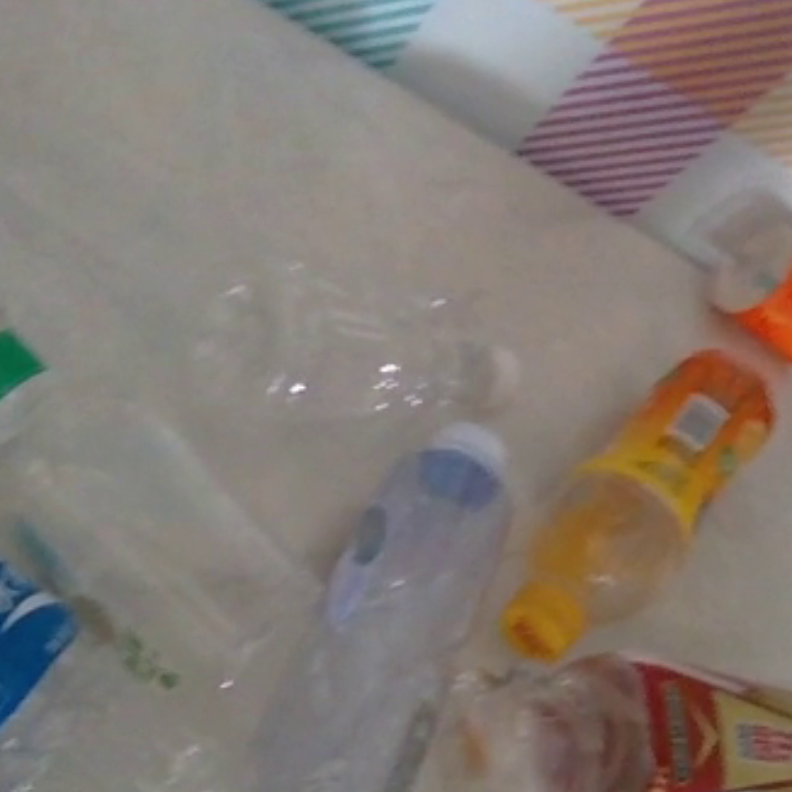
Which object, the blue-capped bottle located at x=346, y=734 or the orange bottle located at x=620, y=525, has more distance to the camera? -> That's the orange bottle.
Judging by the image, how wide do you think the orange bottle located at x=620, y=525 is in inches? -> It measures about 2.2 in.
